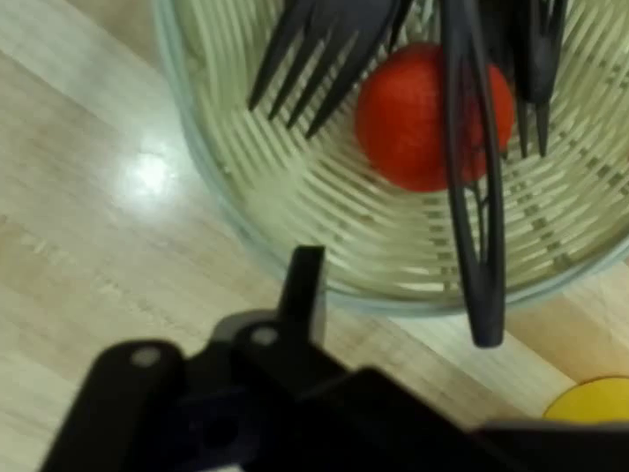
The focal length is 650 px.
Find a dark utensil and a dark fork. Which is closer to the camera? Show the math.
Dark utensil: at (340, 9), depth ≈ 16.0 cm
Dark fork: at (541, 2), depth ≈ 18.5 cm
Comparison: 16.0 < 18.5
Closer to the camera: dark utensil
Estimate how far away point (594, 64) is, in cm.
20.0
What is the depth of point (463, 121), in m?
0.164
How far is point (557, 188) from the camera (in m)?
0.201
